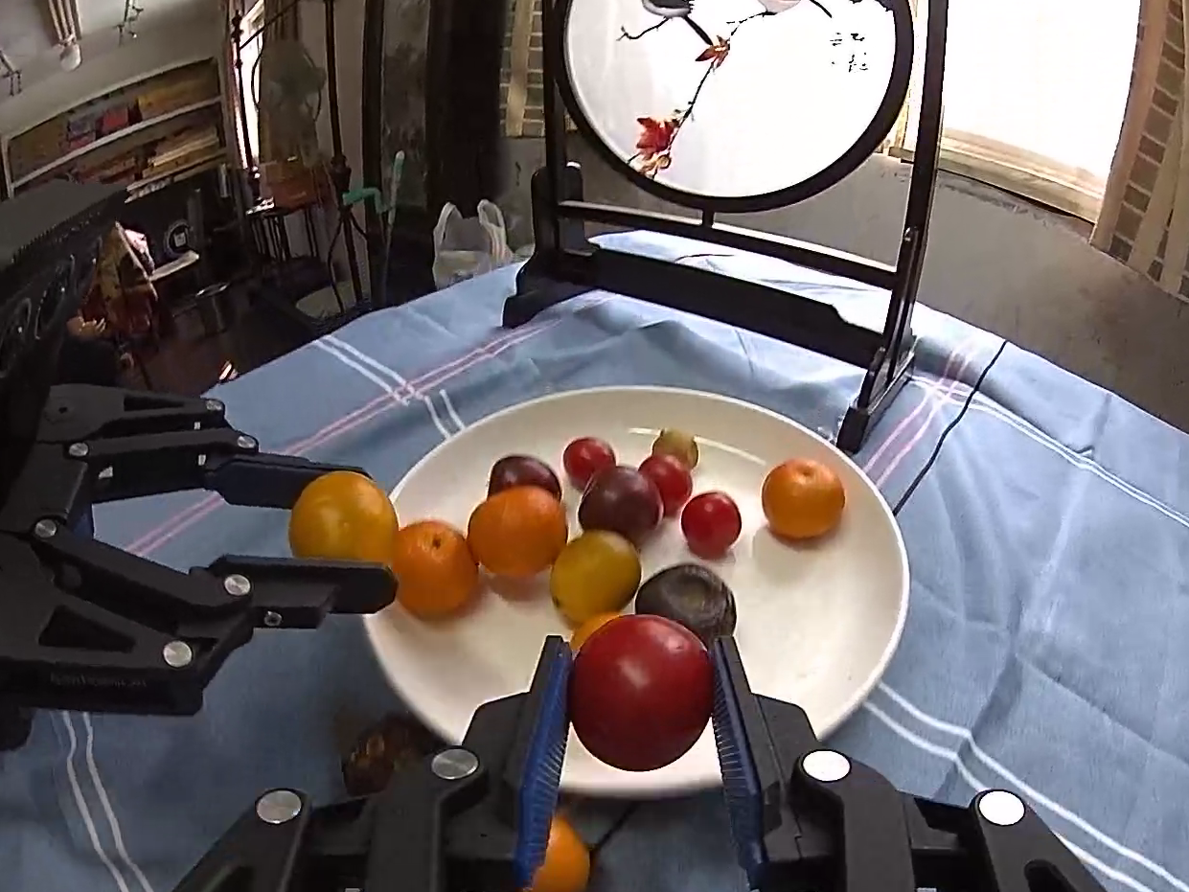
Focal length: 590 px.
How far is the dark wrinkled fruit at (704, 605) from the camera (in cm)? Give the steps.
Real size ≈ 4.1 cm
Edge pixels: (648, 580), (736, 619)
Apparent size = √((736 - 648)² + (619 - 580)²) = 96 px
Distance = focal length · real size / apparent size = 590 · 4.1 / 96 = 25.2 cm
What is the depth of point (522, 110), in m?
1.03
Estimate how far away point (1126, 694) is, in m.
0.22
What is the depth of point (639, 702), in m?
0.11
